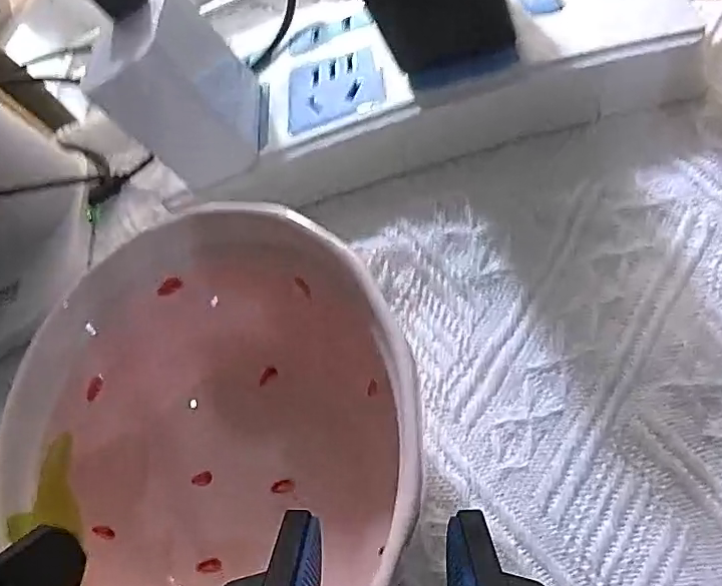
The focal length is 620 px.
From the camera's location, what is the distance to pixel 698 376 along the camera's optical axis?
133mm

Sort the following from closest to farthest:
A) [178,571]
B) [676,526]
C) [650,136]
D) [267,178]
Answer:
[676,526]
[178,571]
[650,136]
[267,178]

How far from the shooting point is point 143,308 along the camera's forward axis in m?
0.151

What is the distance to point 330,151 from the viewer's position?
0.185 m

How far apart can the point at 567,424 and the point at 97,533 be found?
4.88 inches

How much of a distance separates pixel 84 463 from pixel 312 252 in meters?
0.085

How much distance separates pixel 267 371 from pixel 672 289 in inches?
4.16

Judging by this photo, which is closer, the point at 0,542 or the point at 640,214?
the point at 0,542

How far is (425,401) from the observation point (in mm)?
160

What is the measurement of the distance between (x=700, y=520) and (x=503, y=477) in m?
0.049

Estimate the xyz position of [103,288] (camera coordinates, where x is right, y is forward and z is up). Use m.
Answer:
(-0.064, 0.146, 0.002)

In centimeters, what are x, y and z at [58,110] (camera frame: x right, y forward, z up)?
(-17.3, 31.6, 10.9)

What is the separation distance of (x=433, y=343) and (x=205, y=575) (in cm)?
8.7

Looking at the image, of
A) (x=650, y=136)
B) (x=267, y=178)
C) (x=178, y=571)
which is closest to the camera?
(x=178, y=571)

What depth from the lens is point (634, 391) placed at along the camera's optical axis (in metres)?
0.138

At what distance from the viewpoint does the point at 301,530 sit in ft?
0.326

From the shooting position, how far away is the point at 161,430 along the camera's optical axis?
156 millimetres

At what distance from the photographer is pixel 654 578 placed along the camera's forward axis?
0.384 feet

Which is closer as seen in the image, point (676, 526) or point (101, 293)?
point (676, 526)

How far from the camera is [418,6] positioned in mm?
153

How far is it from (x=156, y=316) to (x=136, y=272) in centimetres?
1.2

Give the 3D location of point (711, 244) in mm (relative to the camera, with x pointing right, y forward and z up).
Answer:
(92, 145, 15)
